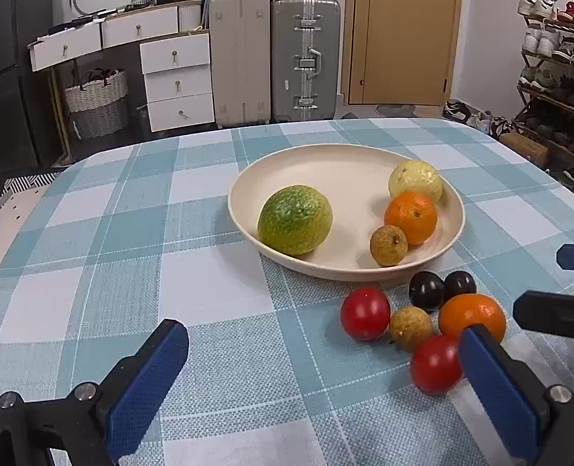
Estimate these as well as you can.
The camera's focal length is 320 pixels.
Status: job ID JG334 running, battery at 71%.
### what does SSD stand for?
Solid-state drive

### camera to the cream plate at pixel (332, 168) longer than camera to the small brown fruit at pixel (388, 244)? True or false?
True.

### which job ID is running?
The running job ID is JG334.

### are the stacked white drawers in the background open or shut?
The white drawers are shut.

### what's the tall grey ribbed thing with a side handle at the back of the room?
It's a hard-shell suitcase.

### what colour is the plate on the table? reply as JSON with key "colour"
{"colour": "cream"}

